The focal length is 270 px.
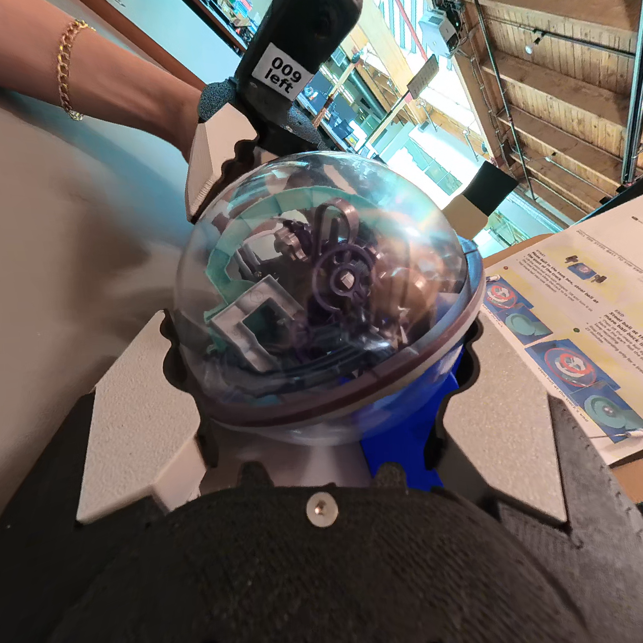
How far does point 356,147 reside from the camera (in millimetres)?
4770

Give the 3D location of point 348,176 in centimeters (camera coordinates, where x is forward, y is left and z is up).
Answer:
(10.5, -1.0, 5.6)

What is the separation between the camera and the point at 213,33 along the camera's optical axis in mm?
1179

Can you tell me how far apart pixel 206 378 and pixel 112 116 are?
0.845ft

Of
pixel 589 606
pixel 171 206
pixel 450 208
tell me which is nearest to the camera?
pixel 589 606

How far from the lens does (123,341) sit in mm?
152

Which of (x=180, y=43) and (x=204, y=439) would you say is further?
(x=180, y=43)

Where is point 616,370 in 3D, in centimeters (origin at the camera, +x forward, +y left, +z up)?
(32.3, -35.3, -5.9)

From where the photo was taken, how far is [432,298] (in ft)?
0.306

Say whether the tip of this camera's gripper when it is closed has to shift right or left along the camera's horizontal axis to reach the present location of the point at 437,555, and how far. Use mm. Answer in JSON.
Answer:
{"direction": "right", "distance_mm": 19}

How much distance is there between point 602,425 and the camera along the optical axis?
11.81 inches

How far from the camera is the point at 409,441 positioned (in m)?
0.199

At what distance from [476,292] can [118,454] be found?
117 mm

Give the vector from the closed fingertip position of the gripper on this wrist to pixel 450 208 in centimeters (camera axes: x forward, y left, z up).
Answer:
(177.6, -92.5, 79.3)

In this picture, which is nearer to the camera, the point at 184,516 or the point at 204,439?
the point at 184,516

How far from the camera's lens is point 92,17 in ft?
1.342

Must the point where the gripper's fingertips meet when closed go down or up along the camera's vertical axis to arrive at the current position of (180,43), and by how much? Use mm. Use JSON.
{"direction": "up", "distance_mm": 621}

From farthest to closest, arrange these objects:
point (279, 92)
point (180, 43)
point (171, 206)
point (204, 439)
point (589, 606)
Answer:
point (180, 43), point (171, 206), point (279, 92), point (204, 439), point (589, 606)

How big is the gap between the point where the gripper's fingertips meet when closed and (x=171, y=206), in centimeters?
20.2

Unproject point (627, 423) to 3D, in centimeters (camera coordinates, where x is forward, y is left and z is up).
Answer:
(29.7, -33.7, -11.2)

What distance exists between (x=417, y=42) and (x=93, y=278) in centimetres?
720.9

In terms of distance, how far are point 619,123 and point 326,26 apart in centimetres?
550.7

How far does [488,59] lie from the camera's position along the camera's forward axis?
15.908 ft

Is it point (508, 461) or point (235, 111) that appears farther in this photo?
point (235, 111)

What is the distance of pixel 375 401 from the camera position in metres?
0.085

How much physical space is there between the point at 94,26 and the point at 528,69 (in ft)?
21.254

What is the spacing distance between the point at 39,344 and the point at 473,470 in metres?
0.178
